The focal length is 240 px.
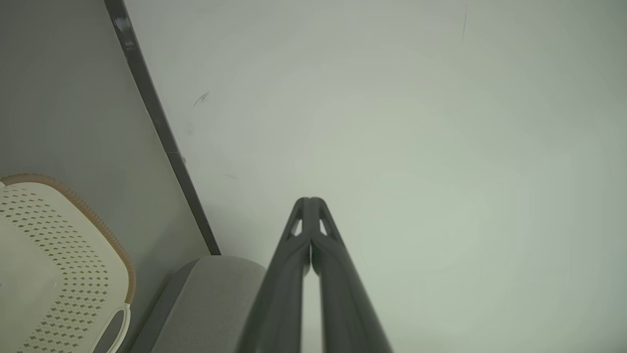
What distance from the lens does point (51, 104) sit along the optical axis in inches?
14.10
